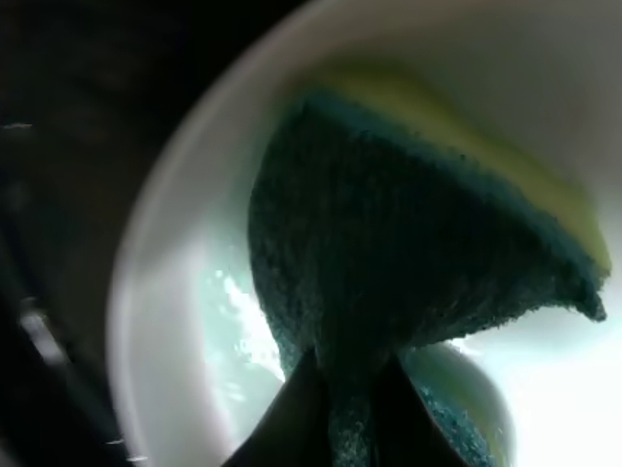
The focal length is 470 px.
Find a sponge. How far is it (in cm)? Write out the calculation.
Location: (423, 236)
Edges: (307, 84), (463, 334)
Apparent span = √((463 − 307)² + (334 − 84)²) = 295 px
Real span ≈ 5.7 cm
Depth = focal length × real span ÷ apparent span = 470 × 5.7 ÷ 295 = 9.1 cm
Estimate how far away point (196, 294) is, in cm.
11.2
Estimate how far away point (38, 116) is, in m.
0.102
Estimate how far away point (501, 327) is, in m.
0.104
